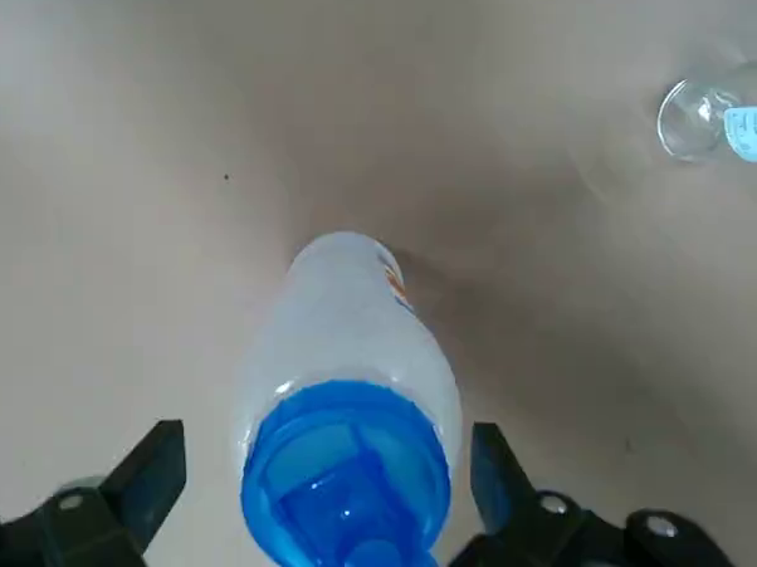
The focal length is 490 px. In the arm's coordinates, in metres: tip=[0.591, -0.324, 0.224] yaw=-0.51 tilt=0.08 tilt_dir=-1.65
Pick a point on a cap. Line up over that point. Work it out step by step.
Cap: pixel (346, 479)
Spot straight below the gripper: (331, 430)
Gap right in the picture ≈ 0.005 m
Gap up in the picture ≈ 0.011 m, ignoring height (the point only appears below the landing spot because of the viewpoint)
Picture right, in the arm's axes = (cos(yaw), sin(yaw)) = (cos(-0.51), sin(-0.51)) = (0.873, -0.488)
Picture up, in the arm's axes = (-sin(yaw), cos(yaw)) = (0.488, 0.873)
Move = gap right · picture right + gap up · picture up = 0.005 · (0.873, -0.488) + 0.011 · (0.488, 0.873) = (0.010, 0.007) m
New position = tip + move = (0.591, -0.324) + (0.010, 0.007) = (0.601, -0.317) m
Distance to move = √(0.010² + 0.007²) = 0.012 m
Already lined up (within 0.02 m)? 0.012 < 0.02, so yes
